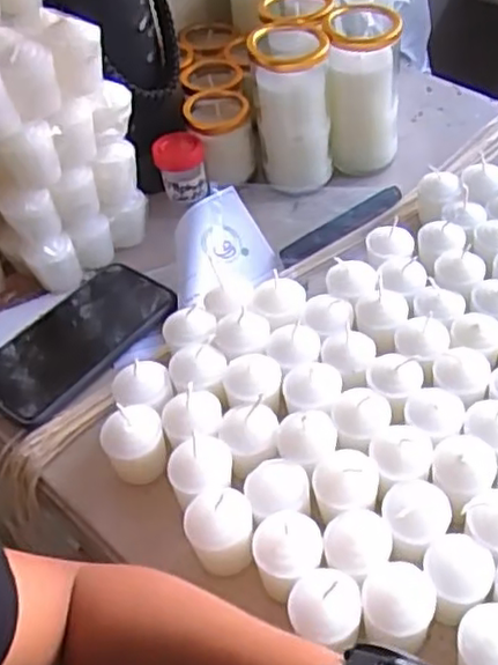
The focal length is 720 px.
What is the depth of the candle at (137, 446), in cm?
46.7
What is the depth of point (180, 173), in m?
0.633
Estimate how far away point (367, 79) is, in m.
0.647
